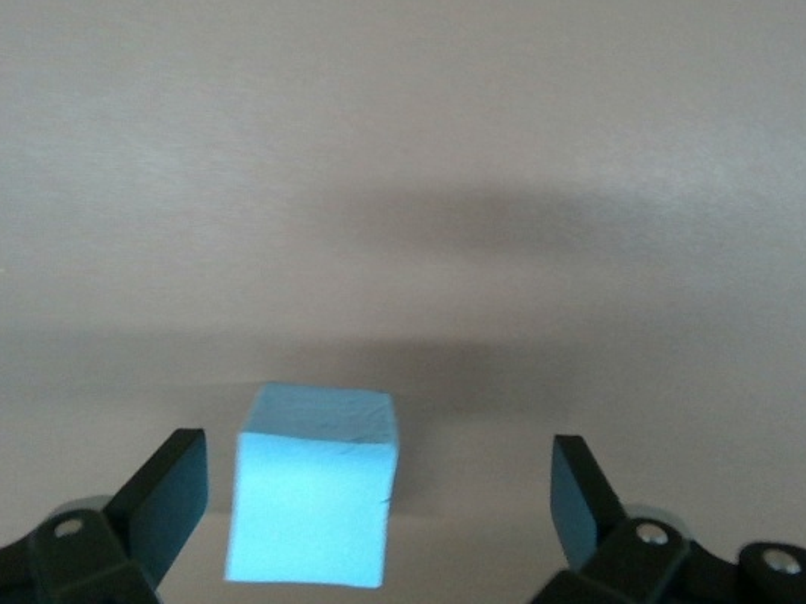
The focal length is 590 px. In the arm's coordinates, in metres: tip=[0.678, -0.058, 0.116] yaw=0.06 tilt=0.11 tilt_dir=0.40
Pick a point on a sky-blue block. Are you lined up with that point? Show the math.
Sky-blue block: at (315, 445)
Spot straight below the gripper: (371, 368)
Gap right in the image ≈ -0.023 m
Gap up in the image ≈ -0.013 m
Image right, in the arm's axes = (cos(yaw), sin(yaw)) = (cos(0.06), sin(0.06)) = (0.998, 0.060)
Image up, in the arm's axes = (-sin(yaw), cos(yaw)) = (-0.060, 0.998)
Move = gap right × image right + gap up × image up = -0.023 × (0.998, 0.060) + (-0.013) × (-0.060, 0.998) = (-0.022, -0.014) m
New position = tip + move = (0.678, -0.058) + (-0.022, -0.014) = (0.656, -0.072) m
Length of the move = √((-0.022)² + (-0.014)²) = 0.026 m
Lined up (within 0.02 m)? 0.026 ≥ 0.02, so no
